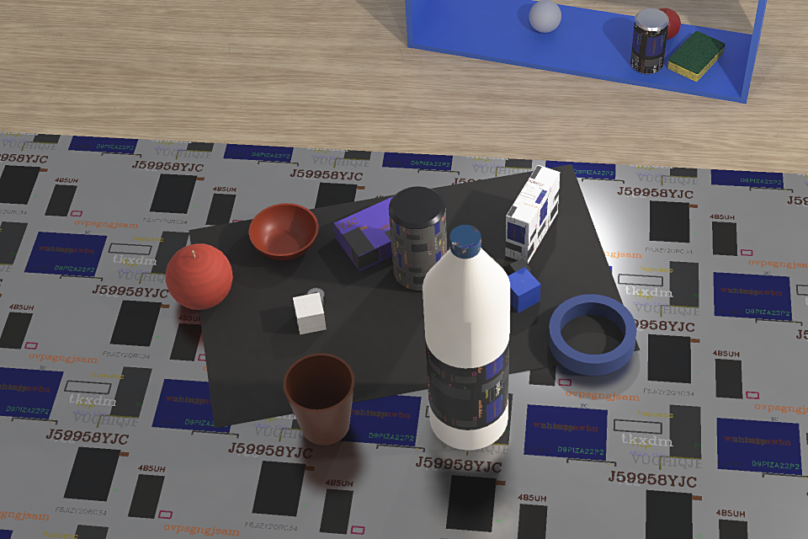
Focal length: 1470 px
Between the bottle at column 467, row 343 and the bowl at column 284, row 231, the greater distance from the camera belongs to the bowl.
The estimated distance from point column 661, row 99 to the bottle at column 467, row 343 is 156cm.
Checking the block at column 309, row 313 against point column 688, row 52, the farther from the camera turns out to be point column 688, row 52.
Relative to the camera, the can at column 417, row 234 sits at a depth of 168cm.
From where the picture was taken, point column 497, row 428 is about 161cm away.
The depth of point column 332, row 502 is 159cm.
Relative to the camera, point column 289, row 281 sits at a depth of 179cm.
